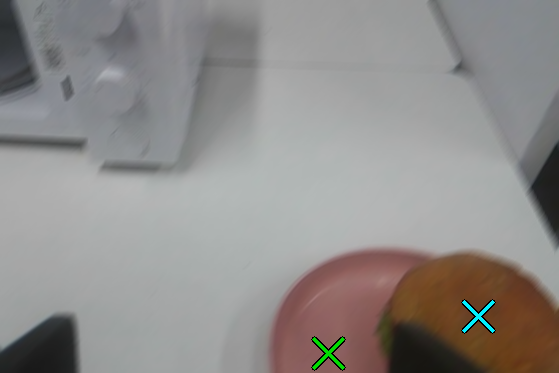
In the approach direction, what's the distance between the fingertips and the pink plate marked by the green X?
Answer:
Approx. 21.8 cm.
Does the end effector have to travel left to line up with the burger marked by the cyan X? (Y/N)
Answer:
N.
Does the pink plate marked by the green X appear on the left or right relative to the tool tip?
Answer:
Right.
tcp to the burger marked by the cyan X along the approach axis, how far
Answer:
Approx. 15.0 cm.
